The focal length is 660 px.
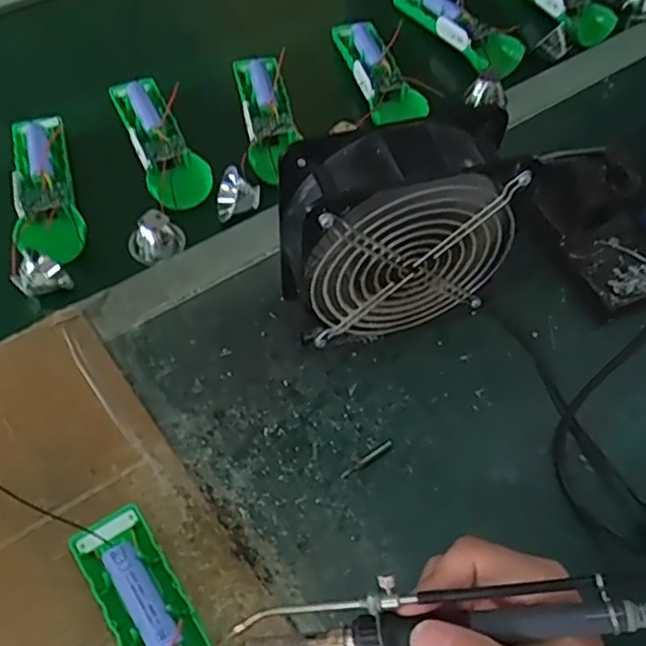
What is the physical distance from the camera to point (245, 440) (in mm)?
429

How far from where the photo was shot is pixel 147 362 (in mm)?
453

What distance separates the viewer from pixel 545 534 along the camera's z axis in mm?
405

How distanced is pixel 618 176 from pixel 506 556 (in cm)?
28.0

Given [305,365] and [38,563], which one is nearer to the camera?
[38,563]

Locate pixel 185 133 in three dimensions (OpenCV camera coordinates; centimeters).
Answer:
(-10.9, -15.0, 54.0)

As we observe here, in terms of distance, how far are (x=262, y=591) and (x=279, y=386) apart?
0.445 feet

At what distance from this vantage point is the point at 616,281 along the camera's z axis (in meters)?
0.48

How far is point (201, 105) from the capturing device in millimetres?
551

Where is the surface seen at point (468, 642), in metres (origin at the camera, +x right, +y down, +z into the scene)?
(0.061, 0.133, 0.265)

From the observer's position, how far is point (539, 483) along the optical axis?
419 mm

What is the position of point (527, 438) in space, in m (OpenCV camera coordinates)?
(0.137, 0.078, 0.435)

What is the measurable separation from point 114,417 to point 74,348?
0.195 feet

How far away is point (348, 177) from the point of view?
36.2 centimetres

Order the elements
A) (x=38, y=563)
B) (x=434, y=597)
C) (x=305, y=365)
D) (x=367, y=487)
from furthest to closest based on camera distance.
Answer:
1. (x=305, y=365)
2. (x=367, y=487)
3. (x=38, y=563)
4. (x=434, y=597)

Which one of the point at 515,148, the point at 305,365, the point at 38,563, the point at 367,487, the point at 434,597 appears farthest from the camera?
the point at 515,148

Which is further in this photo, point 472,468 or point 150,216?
point 150,216

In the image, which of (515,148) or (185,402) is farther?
(515,148)

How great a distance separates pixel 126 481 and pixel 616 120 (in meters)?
0.43

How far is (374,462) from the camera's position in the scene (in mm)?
425

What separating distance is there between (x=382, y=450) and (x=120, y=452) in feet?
0.55

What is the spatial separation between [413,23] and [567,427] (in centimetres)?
39.3

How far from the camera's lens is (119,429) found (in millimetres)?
419
